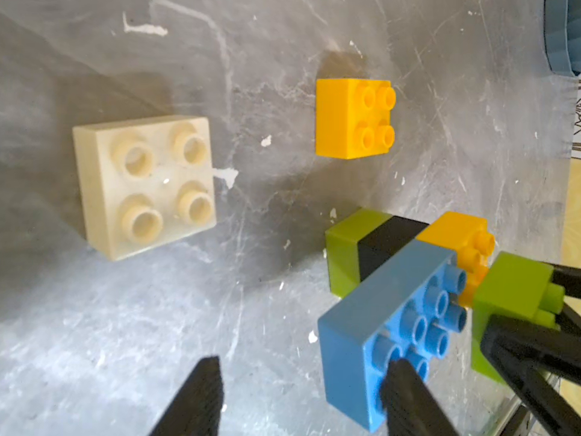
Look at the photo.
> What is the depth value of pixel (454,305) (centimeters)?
16.3 cm or so.
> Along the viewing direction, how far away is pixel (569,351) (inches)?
5.1 in, roughly.
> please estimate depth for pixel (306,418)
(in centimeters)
I'd say 21.0 cm.
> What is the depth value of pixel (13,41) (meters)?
I'd estimate 0.095 m.
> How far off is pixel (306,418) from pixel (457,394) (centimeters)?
20.3 cm
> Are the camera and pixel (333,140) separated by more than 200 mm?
no
